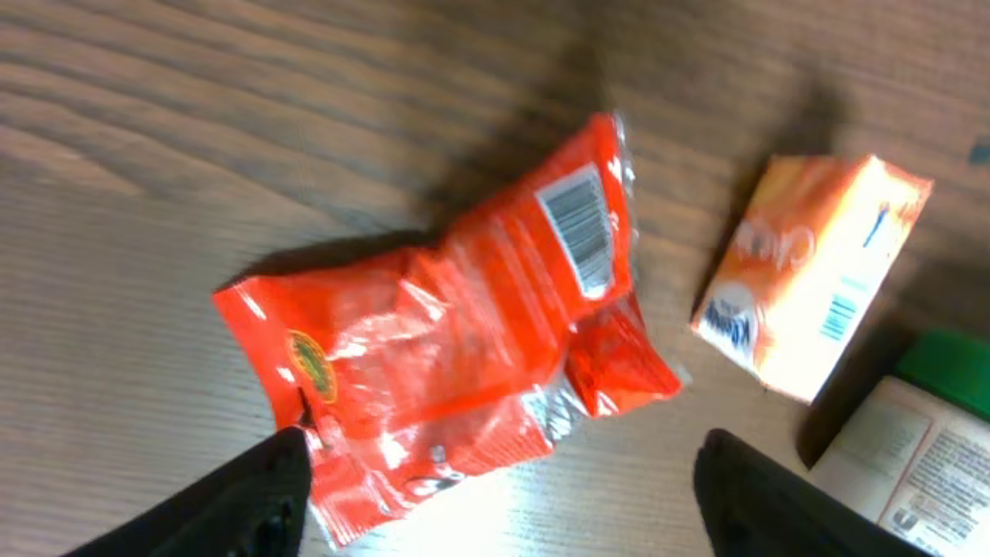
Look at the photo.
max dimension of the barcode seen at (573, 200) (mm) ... 35
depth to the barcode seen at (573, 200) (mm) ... 154
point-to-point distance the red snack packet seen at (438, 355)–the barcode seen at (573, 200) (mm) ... 64
